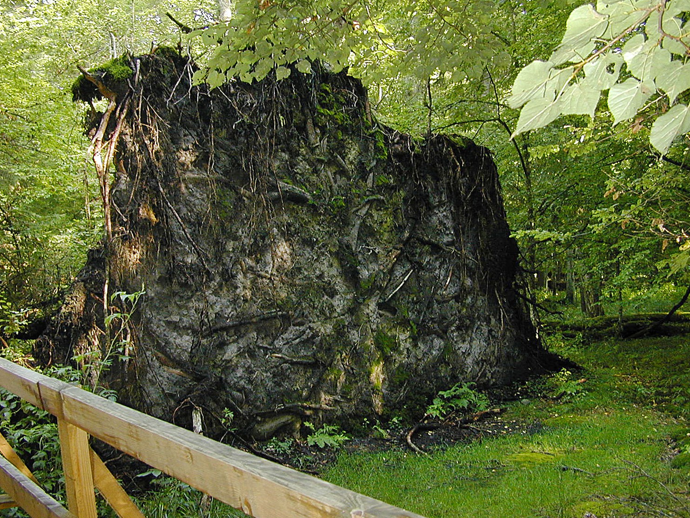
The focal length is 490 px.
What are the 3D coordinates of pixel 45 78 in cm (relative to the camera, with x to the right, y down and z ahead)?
(-618, -372, 1011)

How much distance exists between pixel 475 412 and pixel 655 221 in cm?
358

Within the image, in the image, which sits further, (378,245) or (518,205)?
(518,205)

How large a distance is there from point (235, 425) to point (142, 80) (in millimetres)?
3694

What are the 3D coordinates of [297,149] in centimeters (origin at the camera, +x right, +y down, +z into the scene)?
(-57, -132, 590)

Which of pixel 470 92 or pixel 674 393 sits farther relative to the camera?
pixel 470 92

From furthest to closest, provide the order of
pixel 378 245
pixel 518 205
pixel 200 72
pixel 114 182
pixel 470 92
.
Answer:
pixel 518 205 > pixel 470 92 > pixel 378 245 > pixel 114 182 > pixel 200 72

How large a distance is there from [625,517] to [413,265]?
3.85m

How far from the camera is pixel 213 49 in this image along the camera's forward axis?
11.2 feet

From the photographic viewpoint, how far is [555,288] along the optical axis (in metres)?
20.0

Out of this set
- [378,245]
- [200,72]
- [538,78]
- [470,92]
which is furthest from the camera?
[470,92]

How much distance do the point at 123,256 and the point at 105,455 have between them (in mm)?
1841

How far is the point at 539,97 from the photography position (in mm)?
1075

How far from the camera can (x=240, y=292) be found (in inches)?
212

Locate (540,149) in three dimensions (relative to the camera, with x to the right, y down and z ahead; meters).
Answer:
(2.60, -1.45, 6.54)

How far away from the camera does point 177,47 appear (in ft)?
17.2

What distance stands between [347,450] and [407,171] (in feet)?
12.2

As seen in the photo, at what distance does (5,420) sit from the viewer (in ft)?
11.7

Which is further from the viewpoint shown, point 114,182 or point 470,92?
point 470,92

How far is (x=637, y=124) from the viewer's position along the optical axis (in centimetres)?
248

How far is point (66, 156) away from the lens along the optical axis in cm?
808

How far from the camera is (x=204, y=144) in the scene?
5363 mm

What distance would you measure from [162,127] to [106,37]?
17.0m
